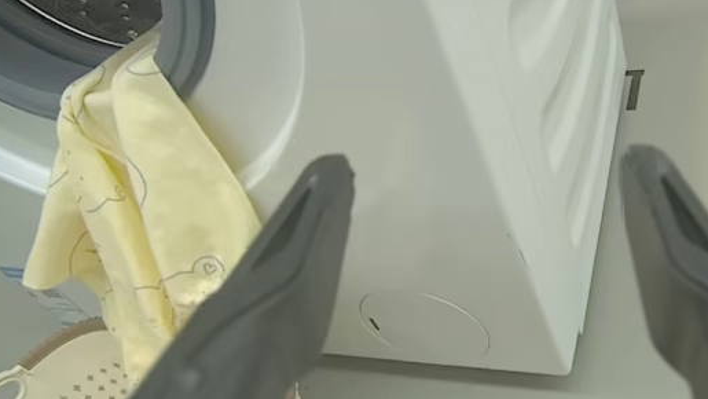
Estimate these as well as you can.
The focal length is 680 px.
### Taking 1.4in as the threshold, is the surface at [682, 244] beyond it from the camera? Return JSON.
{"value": true}

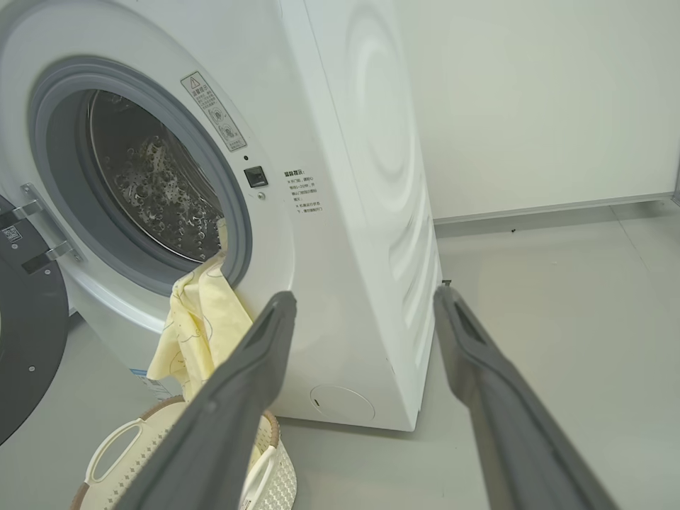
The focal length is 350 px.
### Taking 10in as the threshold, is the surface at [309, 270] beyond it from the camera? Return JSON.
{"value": true}

